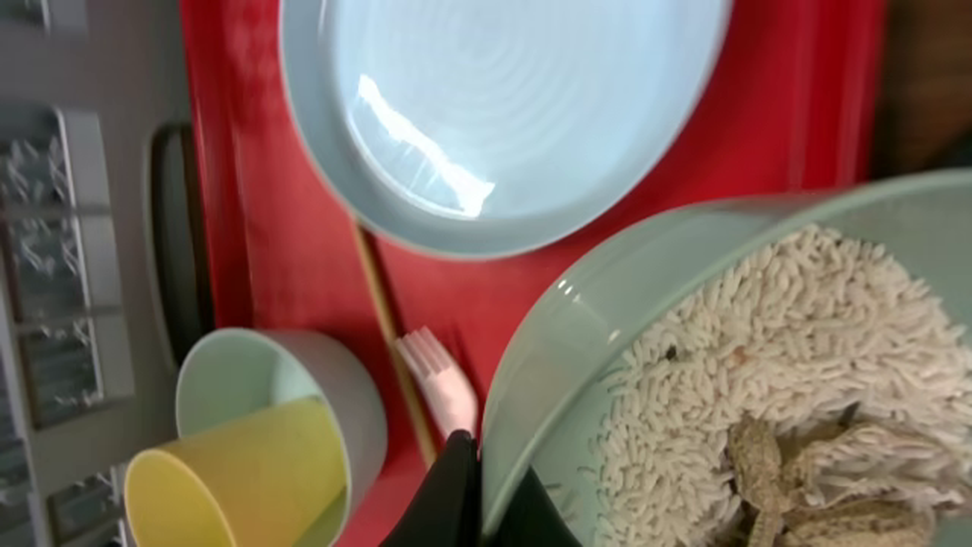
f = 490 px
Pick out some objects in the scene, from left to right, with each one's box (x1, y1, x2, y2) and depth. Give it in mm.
gray plastic crate: [0, 0, 190, 547], 239 mm
yellow cup: [125, 398, 345, 547], 207 mm
red tray: [182, 0, 884, 545], 163 mm
light blue plate: [281, 0, 731, 258], 205 mm
wooden chopstick: [352, 222, 437, 468], 244 mm
pink fork: [396, 327, 478, 438], 234 mm
white rice: [583, 226, 972, 547], 111 mm

